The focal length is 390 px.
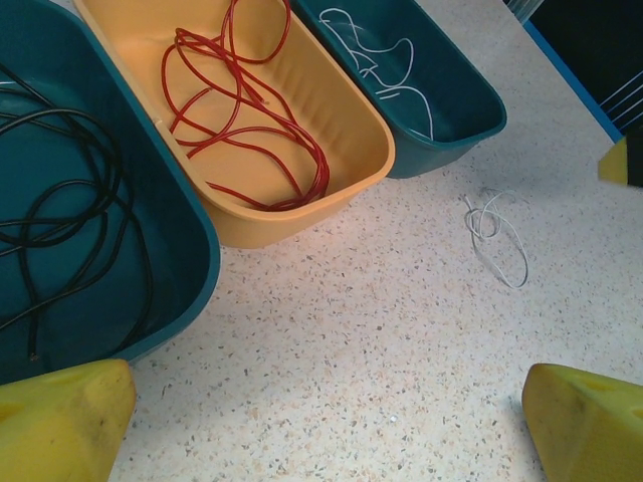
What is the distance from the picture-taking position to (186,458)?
0.21 m

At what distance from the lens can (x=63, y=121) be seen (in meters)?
0.27

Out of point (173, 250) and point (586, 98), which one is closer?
point (173, 250)

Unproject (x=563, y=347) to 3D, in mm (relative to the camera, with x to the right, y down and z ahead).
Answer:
(219, 97, 350)

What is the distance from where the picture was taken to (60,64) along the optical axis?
0.27 meters

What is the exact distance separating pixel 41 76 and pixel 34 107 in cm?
2.4

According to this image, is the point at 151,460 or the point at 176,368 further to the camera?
the point at 176,368

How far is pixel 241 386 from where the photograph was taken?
237 millimetres

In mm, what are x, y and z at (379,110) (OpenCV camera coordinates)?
(47, -105, 316)

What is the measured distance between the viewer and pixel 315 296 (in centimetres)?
28.5

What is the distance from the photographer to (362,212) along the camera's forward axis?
342mm

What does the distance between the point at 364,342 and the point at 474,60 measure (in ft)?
1.58

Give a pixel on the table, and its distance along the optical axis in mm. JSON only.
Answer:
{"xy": [352, 342], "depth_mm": 277}

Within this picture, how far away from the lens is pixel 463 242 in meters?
0.37

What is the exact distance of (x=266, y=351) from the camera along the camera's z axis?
25.2 centimetres

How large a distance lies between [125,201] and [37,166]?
0.06 meters

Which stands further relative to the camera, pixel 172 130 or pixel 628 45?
pixel 628 45

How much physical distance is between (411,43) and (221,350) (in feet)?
1.30
